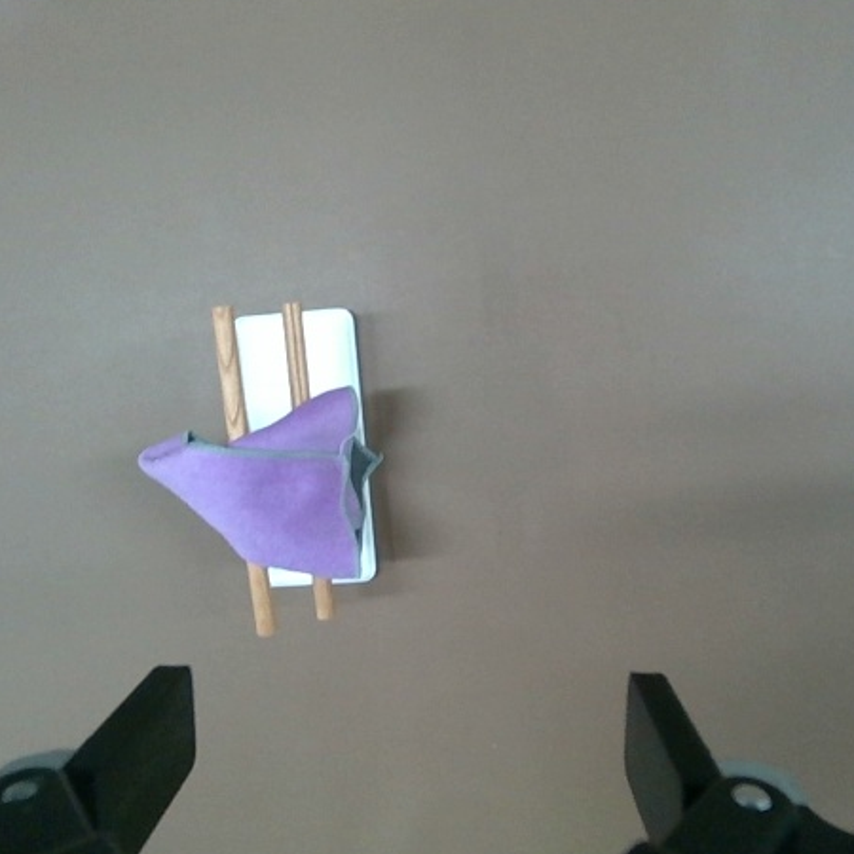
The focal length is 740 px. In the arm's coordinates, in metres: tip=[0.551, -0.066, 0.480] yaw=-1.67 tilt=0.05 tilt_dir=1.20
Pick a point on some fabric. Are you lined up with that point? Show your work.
Fabric: pixel (278, 492)
Where the gripper would land: (477, 465)
Error right in the picture ≈ -0.138 m
Error up in the picture ≈ -0.003 m
Picture right, in the arm's axes = (cos(yaw), sin(yaw)) = (cos(-1.67), sin(-1.67)) = (-0.099, -0.995)
Picture up, in the arm's axes = (-sin(yaw), cos(yaw)) = (0.995, -0.099)
Move = error right × picture right + error up × picture up = -0.138 × (-0.099, -0.995) + (-0.003) × (0.995, -0.099) = (0.011, 0.138) m
New position = tip + move = (0.551, -0.066) + (0.011, 0.138) = (0.562, 0.072) m
Length of the move = √(0.011² + 0.138²) = 0.138 m
Lined up (within 0.02 m)? 0.138 ≥ 0.02, so no
